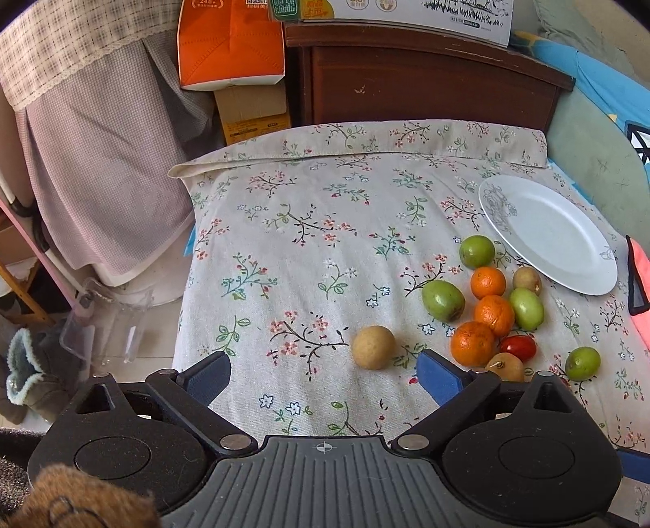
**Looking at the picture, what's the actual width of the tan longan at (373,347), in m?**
Just about 0.029 m.

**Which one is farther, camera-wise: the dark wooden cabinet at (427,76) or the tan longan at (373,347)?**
That would be the dark wooden cabinet.

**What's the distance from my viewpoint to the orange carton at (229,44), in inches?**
Roughly 13.3 in from the viewpoint.

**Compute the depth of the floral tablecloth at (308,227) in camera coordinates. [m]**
Looks like 0.282 m.

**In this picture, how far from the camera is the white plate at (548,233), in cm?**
27.6 cm, roughly.

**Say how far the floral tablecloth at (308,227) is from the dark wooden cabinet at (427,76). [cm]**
Close to 28.7 cm.

